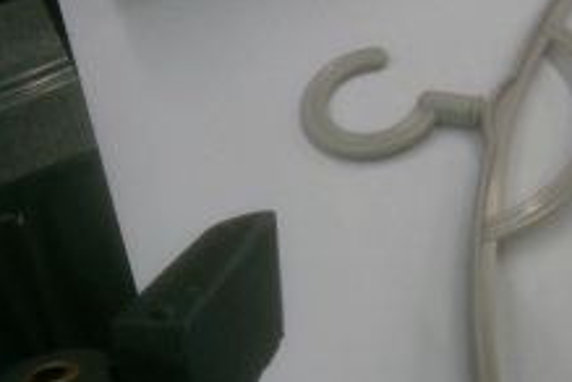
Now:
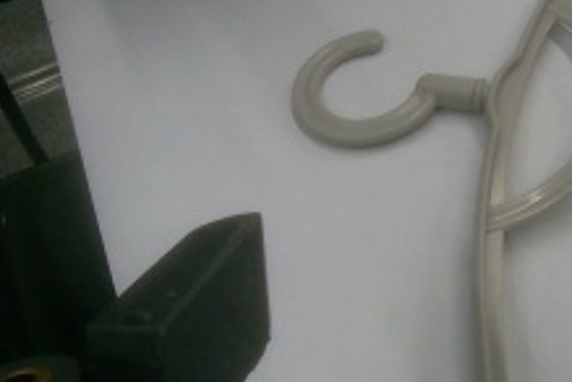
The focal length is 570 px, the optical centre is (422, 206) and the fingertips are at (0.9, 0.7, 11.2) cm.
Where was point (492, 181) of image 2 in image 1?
[487, 193]
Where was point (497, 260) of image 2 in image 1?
[491, 268]
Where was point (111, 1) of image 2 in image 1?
[127, 14]
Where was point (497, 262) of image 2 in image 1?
[491, 270]
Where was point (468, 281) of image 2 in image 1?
[465, 287]
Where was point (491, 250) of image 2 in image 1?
[486, 258]
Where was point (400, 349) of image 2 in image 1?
[400, 349]
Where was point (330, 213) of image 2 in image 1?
[336, 221]
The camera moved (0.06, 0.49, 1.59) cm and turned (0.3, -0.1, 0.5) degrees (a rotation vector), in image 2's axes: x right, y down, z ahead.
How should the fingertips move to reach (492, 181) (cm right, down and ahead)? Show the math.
Match in image 1: (487, 193)
Lens distortion: small
With the camera's turn undone = (487, 193) rotated by (-0.3, 0.1, -0.5) degrees = (488, 195)
Shift in y = 195 - 181 = 14 px
Pixels from centre = 195 - 206 = -11 px
Depth = (focal length * move down - pixels from centre * move ahead) / shift = (570 * 0.49 - (-11) * 1.59) / 14 = (279.3 - (-17.49)) / 14 = 296.79 / 14 = 21.2 cm
Right of the camera = (x - centre x) * depth / focal length = (492 - 422) * 21.2 / 570 = 2.6 cm
Down from the camera = (y - centre y) * depth / focal length = (181 - 206) * 21.2 / 570 = -0.9 cm
From the fingertips = (right, down, depth) - fingertips = (2.6, -0.9, 21.2) - (0.9, 0.7, 11.2) = (1.7, -1.6, 10.0) cm
Would the fingertips close on that exact spot? no
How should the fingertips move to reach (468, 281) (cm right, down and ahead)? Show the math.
Match in image 1: (465, 287)
Lens distortion: small
With the camera's turn undone = (465, 287) rotated by (-0.3, 0.1, -0.5) degrees = (467, 290)
Shift in y = 290 - 281 = 9 px, too small to triangulate
Depth ≈ 19.4 cm
Right of the camera = (x - centre x) * depth / focal length = (468 - 422) * 19.4 / 570 = 1.6 cm
Down from the camera = (y - centre y) * depth / focal length = (281 - 206) * 19.4 / 570 = 2.6 cm
From the fingertips = (right, down, depth) - fingertips = (1.6, 2.6, 19.4) - (0.9, 0.7, 11.2) = (0.7, 1.9, 8.2) cm
Would the fingertips close on that exact spot? no
